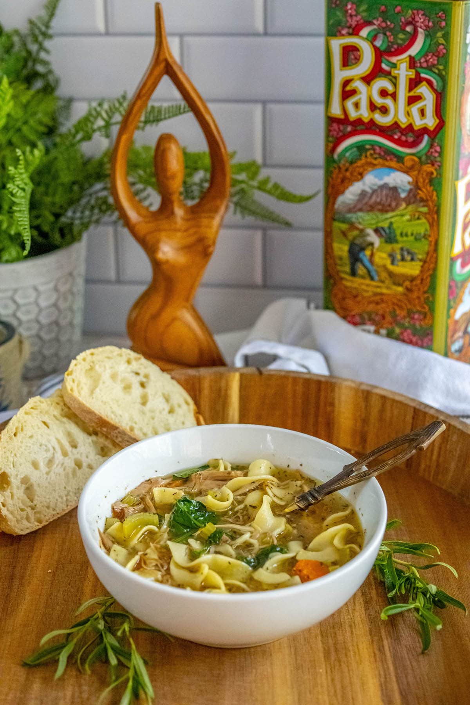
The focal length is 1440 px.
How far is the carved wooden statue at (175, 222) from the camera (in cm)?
123.9
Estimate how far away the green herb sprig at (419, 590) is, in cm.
102.9
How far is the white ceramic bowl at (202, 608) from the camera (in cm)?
96.5
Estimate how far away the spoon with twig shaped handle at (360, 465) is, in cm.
103.2
